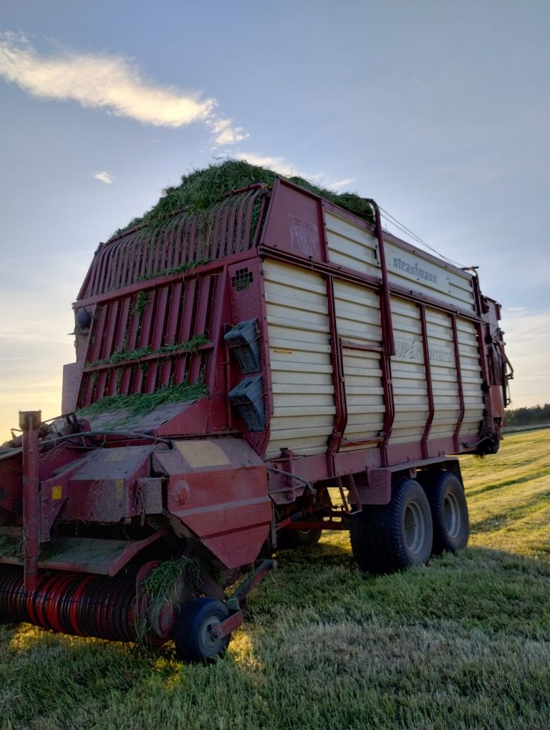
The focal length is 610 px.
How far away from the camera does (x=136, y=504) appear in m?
3.79

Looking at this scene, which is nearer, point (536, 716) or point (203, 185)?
point (536, 716)

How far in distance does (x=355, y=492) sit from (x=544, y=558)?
225cm

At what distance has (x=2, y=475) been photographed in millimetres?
3988

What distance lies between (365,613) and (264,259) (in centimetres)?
298

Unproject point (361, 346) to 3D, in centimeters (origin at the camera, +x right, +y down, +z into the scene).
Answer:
(88, -19, 625)

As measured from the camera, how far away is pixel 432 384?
7680 millimetres

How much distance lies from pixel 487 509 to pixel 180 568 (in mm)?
8076

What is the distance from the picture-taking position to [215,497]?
4133 mm

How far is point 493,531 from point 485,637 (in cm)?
505

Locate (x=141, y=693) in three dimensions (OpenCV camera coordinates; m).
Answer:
(-0.75, 1.85, 3.44)

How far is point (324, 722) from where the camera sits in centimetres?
302

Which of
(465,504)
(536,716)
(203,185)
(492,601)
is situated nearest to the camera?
(536,716)

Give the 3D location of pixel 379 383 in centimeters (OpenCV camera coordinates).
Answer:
(112, 20, 656)

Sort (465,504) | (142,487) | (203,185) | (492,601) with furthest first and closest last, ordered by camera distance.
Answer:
(465,504), (203,185), (492,601), (142,487)

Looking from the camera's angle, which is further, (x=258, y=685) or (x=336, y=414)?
(x=336, y=414)

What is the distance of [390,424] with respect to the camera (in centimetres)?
663

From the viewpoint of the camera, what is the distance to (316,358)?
5.60 metres

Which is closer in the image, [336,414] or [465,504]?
[336,414]

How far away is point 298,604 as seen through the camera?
5297 millimetres

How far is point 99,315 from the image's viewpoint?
639 cm

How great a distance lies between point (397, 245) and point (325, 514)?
334 cm

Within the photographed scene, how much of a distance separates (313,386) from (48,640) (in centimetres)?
288
